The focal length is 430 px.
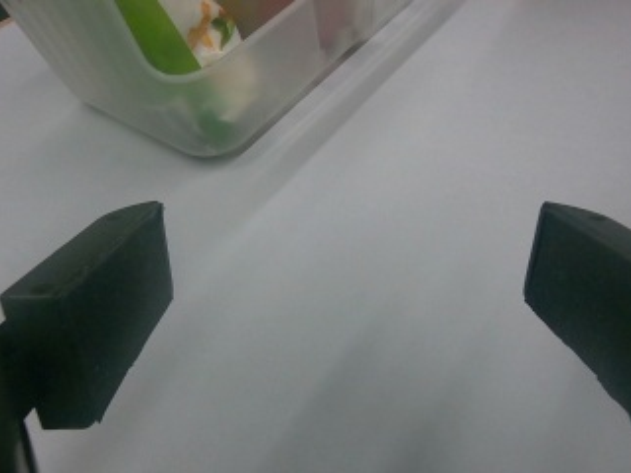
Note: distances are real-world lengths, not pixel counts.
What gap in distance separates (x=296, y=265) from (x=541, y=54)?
0.186m

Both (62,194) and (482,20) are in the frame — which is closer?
(62,194)

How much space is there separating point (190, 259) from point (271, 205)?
41 millimetres

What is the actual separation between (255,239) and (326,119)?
0.265ft

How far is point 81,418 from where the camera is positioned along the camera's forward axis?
69 millimetres

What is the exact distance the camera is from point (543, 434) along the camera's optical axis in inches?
4.79

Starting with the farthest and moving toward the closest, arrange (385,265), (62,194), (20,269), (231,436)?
(62,194) → (20,269) → (385,265) → (231,436)

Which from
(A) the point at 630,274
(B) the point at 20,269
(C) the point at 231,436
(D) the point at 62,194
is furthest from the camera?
(D) the point at 62,194

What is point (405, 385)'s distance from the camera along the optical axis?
135mm

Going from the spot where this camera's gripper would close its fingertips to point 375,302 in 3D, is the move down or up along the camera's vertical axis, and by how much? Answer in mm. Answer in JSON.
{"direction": "down", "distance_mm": 28}

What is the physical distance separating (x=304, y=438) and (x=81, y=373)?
0.081 metres

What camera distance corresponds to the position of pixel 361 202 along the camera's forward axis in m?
0.184

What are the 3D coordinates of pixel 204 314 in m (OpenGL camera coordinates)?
(-0.041, -0.029, -0.160)

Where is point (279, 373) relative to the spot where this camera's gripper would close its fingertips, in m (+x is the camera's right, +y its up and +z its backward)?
(-0.018, -0.050, -0.035)

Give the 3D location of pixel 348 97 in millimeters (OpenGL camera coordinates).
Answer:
(18, 75, -230)

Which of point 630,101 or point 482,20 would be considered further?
point 482,20

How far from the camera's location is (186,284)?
0.554ft

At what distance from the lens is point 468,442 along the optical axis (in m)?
0.123

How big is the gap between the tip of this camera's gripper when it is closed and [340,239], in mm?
66

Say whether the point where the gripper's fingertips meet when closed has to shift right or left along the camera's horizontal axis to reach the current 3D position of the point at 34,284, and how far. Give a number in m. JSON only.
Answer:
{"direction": "left", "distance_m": 0.050}

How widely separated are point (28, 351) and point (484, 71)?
239 millimetres

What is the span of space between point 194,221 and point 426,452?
12.8 centimetres

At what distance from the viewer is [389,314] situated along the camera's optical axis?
151 millimetres

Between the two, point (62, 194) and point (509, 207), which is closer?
point (509, 207)

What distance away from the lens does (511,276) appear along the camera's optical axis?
15.4 centimetres

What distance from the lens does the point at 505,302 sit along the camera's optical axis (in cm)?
14.8

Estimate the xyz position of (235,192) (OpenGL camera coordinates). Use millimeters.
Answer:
(-36, 20, -196)
